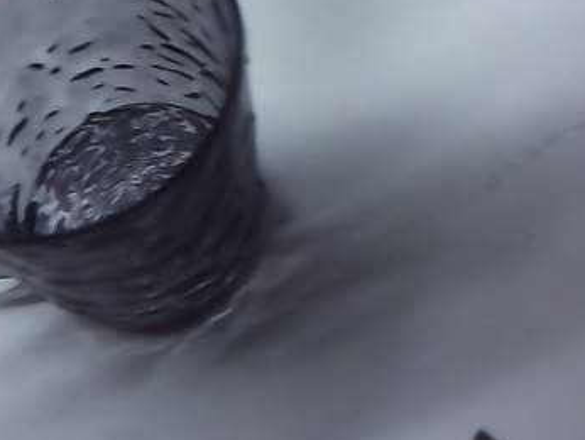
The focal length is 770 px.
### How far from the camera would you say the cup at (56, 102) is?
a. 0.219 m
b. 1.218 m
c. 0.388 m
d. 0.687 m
a. 0.219 m

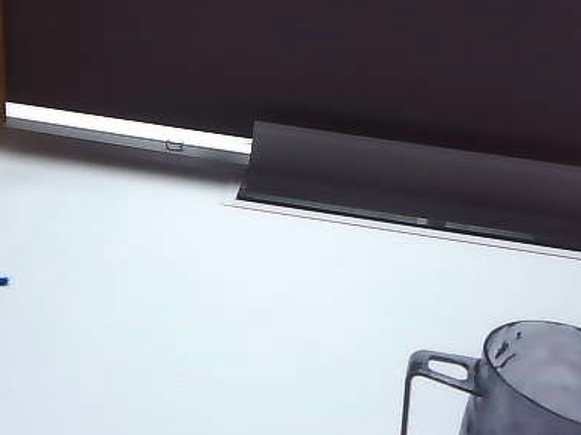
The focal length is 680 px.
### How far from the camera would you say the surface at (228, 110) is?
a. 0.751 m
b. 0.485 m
a. 0.751 m

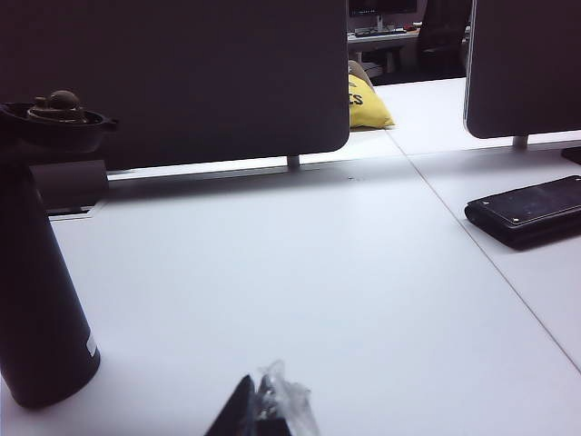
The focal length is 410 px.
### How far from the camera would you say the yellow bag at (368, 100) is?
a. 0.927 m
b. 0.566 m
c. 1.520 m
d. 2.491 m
a. 0.927 m

